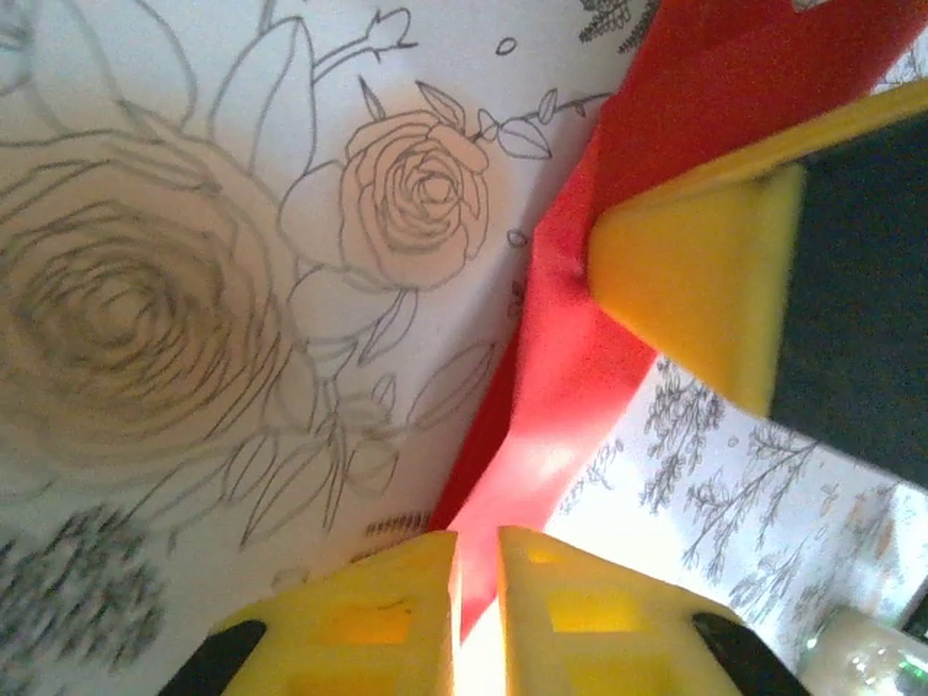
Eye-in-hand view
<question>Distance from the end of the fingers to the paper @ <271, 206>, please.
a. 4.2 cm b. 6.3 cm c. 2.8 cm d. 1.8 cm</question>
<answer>b. 6.3 cm</answer>
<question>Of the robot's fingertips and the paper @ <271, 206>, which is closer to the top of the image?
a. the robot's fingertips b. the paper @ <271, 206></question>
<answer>b. the paper @ <271, 206></answer>
